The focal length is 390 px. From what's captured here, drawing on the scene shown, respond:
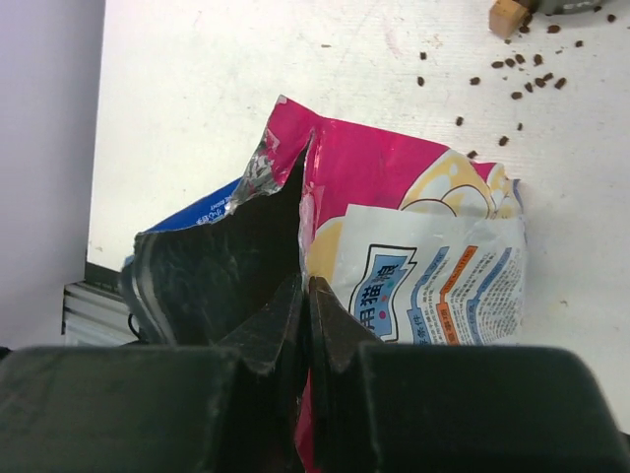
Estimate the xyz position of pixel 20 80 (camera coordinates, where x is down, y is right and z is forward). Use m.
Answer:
(-0.229, -0.433, 0.567)

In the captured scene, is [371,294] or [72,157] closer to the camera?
[371,294]

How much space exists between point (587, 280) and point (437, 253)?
24.1 centimetres

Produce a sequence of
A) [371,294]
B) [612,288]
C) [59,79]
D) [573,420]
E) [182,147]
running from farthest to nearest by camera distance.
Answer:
1. [59,79]
2. [182,147]
3. [612,288]
4. [371,294]
5. [573,420]

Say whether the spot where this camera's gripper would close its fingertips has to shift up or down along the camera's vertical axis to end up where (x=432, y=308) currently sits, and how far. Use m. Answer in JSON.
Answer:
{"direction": "down", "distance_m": 0.024}

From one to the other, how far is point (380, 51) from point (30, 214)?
578 mm

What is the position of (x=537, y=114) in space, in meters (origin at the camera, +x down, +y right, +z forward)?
(-0.115, 0.215, 0.367)

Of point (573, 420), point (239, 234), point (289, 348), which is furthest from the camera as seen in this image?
point (239, 234)

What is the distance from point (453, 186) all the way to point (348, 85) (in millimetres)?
281

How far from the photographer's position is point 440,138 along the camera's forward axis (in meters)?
0.406

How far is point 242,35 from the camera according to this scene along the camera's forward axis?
0.500m

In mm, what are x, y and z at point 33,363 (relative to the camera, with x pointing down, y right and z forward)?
(11, -23, 32)

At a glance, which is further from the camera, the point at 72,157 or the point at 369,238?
the point at 72,157

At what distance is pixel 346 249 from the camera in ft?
0.530

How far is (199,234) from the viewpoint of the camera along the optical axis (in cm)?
15.3

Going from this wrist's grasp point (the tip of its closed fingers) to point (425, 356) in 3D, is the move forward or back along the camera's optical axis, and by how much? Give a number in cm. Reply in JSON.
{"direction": "back", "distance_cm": 11.6}

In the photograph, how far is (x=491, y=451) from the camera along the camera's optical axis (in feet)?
0.094

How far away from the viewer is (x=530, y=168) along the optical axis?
37.2 cm

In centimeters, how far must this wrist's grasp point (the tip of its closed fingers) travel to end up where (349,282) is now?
2.6

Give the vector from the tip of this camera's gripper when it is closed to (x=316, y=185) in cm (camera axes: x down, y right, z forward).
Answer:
(-3.7, 0.4, -0.5)

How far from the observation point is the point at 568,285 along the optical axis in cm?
36.4

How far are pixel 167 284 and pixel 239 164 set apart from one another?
0.379m

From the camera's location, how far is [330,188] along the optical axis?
0.150m

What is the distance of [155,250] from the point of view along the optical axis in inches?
6.04

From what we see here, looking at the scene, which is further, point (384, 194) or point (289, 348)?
point (384, 194)

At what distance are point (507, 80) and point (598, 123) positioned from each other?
0.089 metres
